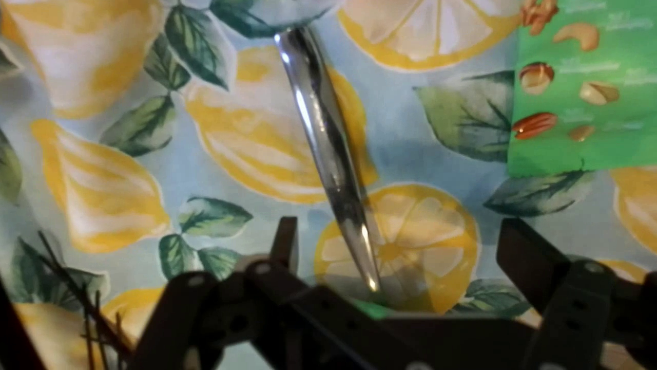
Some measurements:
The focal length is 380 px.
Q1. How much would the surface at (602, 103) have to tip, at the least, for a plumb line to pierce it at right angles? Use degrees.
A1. roughly 17 deg

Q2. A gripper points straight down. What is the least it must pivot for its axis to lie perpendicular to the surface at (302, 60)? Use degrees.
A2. roughly 5 deg

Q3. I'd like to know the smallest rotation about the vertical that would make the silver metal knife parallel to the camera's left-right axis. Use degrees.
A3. roughly 72 deg

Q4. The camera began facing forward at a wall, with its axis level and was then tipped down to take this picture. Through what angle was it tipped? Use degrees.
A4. roughly 67 deg

